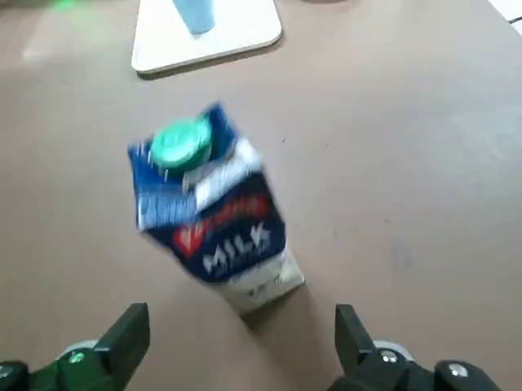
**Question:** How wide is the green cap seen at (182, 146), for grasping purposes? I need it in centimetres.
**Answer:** 3.5 cm

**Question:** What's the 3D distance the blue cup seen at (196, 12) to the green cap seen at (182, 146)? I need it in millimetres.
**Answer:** 478 mm

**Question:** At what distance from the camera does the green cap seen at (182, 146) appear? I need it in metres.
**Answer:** 0.170 m

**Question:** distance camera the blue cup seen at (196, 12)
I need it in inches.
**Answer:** 21.4 in

